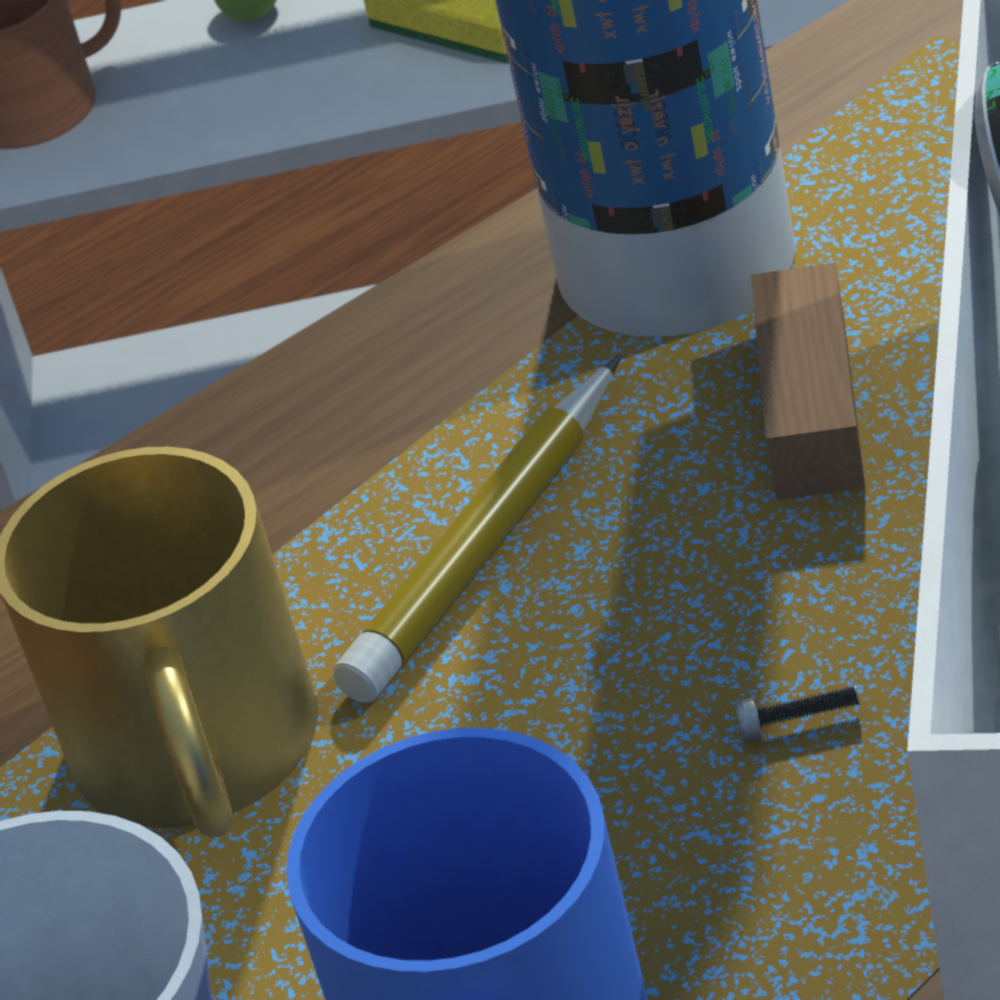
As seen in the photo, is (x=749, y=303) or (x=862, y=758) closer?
(x=862, y=758)

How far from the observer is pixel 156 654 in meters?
0.85

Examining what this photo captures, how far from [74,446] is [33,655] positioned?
4.641 ft

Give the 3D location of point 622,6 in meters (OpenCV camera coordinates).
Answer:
(0.035, -0.140, 0.936)

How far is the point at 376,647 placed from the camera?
0.92m

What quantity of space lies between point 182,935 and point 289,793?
0.12 metres

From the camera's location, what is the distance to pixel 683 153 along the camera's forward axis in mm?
971

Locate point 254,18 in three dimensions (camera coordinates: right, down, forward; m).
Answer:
(-0.158, -0.311, 2.130)

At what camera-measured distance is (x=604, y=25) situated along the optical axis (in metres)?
0.94

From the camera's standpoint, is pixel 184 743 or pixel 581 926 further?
pixel 184 743

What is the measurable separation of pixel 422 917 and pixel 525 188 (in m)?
1.66

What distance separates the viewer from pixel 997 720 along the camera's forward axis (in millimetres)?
867

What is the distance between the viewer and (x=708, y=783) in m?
0.87

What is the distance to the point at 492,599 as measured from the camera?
94.2 centimetres

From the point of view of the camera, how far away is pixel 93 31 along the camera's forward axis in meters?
2.17

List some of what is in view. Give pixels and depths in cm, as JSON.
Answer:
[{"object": "bolt", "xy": [789, 710], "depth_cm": 87.8}, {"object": "mug", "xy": [170, 658], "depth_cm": 84.9}]

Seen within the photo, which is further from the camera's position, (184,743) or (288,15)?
(288,15)

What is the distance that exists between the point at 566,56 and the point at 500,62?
1111 mm
